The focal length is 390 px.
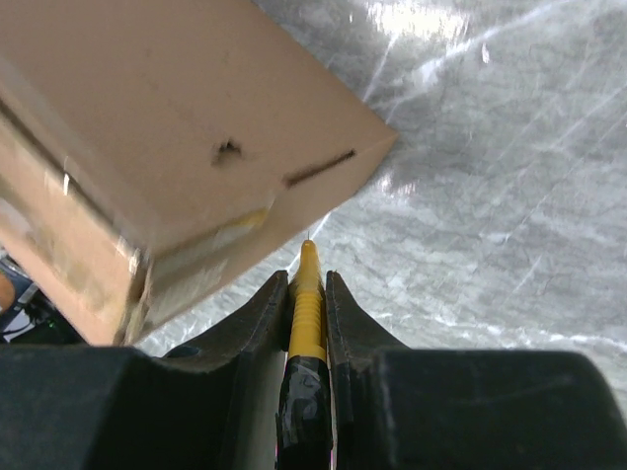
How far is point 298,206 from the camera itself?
0.18 metres

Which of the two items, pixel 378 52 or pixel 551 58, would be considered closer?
pixel 551 58

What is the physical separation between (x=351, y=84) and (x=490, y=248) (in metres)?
0.13

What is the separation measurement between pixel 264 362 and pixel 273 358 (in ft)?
0.04

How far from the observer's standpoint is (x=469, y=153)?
0.724 feet

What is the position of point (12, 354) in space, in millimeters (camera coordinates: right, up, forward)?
(-27, -11, 34)

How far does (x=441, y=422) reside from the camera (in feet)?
0.10

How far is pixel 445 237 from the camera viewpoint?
247 mm

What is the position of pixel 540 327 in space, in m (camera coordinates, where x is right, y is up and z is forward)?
(0.141, -0.057, 0.237)

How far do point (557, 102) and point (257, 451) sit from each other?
8.11 inches

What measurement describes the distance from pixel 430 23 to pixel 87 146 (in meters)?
0.18

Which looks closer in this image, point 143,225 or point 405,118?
point 143,225

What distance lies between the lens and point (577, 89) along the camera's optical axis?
0.602ft

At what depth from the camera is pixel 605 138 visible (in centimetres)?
18.5

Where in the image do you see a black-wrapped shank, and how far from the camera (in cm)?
(307, 314), 11.0 cm

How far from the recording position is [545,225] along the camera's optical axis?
21.3 cm

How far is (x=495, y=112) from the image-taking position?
20.6cm

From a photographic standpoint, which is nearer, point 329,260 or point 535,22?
point 535,22
